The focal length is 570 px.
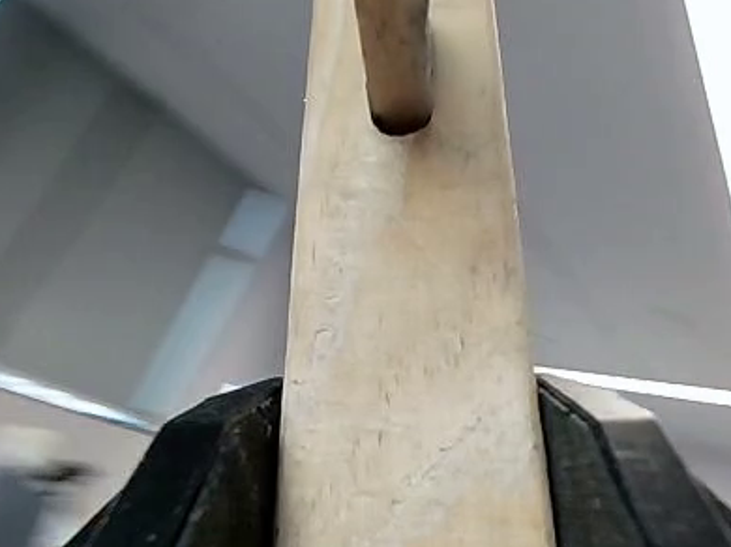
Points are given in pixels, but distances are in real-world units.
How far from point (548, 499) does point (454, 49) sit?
81 millimetres

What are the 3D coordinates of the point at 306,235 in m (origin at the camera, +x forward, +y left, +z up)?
(0.095, 0.009, 0.006)

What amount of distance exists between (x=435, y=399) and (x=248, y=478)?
0.091ft

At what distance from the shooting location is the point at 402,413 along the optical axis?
0.08 m

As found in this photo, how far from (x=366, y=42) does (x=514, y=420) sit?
6.2 cm

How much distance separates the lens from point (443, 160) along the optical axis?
0.10 m

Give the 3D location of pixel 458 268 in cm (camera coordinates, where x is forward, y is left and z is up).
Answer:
(8.9, -1.5, 0.1)

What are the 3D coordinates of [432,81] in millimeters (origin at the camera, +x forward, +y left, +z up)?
(106, -12, 33)

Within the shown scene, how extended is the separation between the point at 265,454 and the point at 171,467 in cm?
1.6

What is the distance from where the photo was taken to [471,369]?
0.08 m

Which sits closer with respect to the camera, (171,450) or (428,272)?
(171,450)

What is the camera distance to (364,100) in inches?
4.19

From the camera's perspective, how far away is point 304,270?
92mm

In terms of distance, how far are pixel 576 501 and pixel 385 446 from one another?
0.086 ft

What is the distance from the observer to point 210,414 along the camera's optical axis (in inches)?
2.96

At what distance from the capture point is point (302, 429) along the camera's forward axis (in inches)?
3.12

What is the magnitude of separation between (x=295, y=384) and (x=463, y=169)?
0.151 feet

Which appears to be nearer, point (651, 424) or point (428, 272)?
point (651, 424)

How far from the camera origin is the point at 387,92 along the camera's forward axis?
98mm

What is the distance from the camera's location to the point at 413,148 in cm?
10.1
